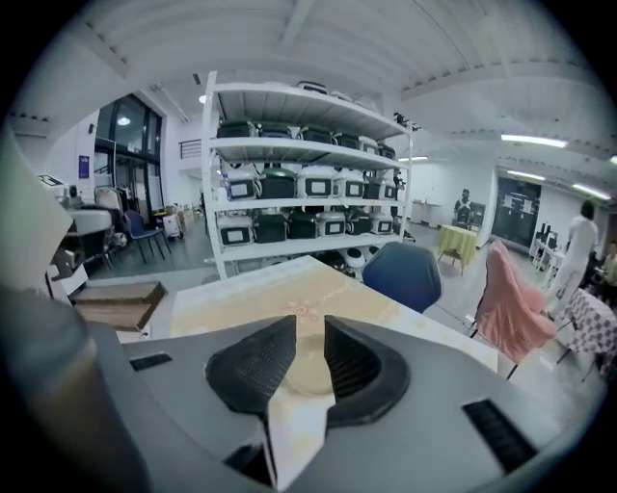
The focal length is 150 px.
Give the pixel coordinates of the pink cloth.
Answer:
(510, 298)

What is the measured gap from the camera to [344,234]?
1598mm

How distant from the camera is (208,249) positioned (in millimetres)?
2093

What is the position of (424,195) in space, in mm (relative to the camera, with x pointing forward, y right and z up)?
(4069, 3851, 1659)

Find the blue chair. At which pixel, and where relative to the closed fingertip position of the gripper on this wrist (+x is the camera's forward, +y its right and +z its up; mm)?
(401, 274), offset (621, 511, -116)

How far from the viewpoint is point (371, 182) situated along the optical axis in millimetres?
1366

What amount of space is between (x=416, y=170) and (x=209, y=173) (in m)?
5.904

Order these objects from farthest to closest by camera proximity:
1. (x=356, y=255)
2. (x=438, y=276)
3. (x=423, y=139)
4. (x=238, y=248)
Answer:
(x=423, y=139) → (x=356, y=255) → (x=238, y=248) → (x=438, y=276)

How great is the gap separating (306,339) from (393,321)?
0.237 meters

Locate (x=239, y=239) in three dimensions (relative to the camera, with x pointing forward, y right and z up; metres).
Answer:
(1.134, -0.593, 0.045)

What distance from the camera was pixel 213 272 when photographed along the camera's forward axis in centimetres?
149.0

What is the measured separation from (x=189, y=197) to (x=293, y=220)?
7.727m

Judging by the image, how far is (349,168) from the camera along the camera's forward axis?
1797mm

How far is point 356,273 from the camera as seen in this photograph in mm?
1543

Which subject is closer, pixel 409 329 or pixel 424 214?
pixel 409 329

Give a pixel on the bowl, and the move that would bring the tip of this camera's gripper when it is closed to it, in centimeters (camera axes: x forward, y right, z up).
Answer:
[304, 374], offset (11.7, -0.6, -19.5)

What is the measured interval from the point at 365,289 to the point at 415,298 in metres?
0.448

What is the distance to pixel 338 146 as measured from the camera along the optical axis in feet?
3.368

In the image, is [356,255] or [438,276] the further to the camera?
[356,255]

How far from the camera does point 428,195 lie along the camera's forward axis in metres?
3.959
